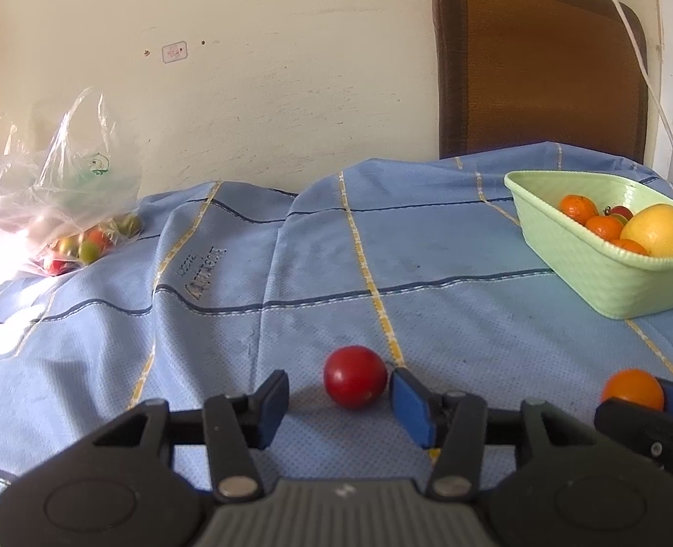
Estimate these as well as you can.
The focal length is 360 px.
<question>Estimate, in the real 3D scene, the distance from the spot at pixel 369,45 to the spot at pixel 513,407. [centimetres] Digits only.</question>
<answer>40.0</answer>
<question>How far back from the spot at pixel 124,430 is the spot at pixel 513,407 along the optical axis? [centimetres] Digits only.</question>
<answer>6.4</answer>
<question>What's the camera depth reading for the spot at pixel 369,45? [centimetres] Digits only.</question>
<answer>36.5</answer>
<question>i need the depth for the spot at pixel 122,405
[centimetres] Digits only.</question>
<answer>15.8</answer>
